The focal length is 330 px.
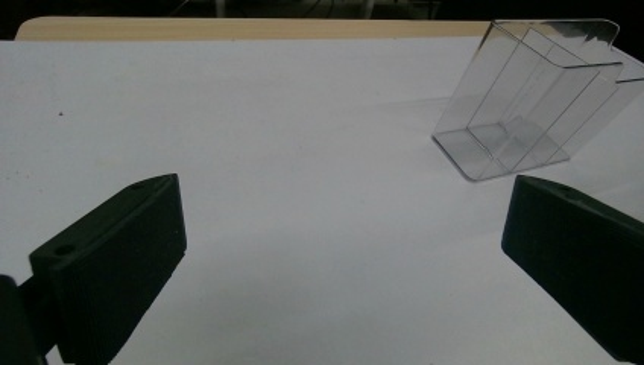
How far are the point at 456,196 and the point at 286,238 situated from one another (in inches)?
5.30

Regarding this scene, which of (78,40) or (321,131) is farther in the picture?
(78,40)

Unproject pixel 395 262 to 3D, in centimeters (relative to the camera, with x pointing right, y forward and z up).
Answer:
(4.6, 20.6, -5.0)

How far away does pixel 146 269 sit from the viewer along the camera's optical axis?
7.3 centimetres

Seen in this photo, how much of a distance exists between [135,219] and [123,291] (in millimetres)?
14

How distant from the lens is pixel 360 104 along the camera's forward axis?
0.310m

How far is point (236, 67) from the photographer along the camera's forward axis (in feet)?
1.041

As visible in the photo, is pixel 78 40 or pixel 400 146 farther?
pixel 78 40

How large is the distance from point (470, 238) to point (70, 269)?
0.227 meters

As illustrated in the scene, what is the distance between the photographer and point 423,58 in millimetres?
391

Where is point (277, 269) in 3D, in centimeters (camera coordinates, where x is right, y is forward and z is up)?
(-2.6, 19.0, -5.0)

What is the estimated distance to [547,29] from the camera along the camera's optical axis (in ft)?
0.809

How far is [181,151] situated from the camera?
0.779 ft

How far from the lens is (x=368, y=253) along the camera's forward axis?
0.207 metres

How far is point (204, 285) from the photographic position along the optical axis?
17.8 cm

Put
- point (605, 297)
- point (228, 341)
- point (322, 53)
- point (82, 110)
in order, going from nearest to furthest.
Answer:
point (605, 297) → point (228, 341) → point (82, 110) → point (322, 53)

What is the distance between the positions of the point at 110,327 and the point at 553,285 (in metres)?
0.099

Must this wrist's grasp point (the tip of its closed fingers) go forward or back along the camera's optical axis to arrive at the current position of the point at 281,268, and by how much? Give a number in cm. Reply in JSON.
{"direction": "forward", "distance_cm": 7.9}

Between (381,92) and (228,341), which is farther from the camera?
(381,92)

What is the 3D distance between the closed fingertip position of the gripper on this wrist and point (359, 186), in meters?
0.131

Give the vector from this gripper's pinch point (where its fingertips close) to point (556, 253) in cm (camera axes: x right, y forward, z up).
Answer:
(4.7, -3.2, -1.5)

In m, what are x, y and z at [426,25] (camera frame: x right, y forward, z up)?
(0.164, 0.517, 0.248)

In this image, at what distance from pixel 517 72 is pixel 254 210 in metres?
0.189

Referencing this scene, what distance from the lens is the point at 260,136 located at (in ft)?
0.855

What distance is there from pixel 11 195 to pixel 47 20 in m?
0.269

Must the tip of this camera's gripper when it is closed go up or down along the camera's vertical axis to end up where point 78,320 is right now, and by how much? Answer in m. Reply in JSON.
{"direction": "down", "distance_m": 0.021}

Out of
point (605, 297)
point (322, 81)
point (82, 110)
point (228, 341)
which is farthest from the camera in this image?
point (322, 81)
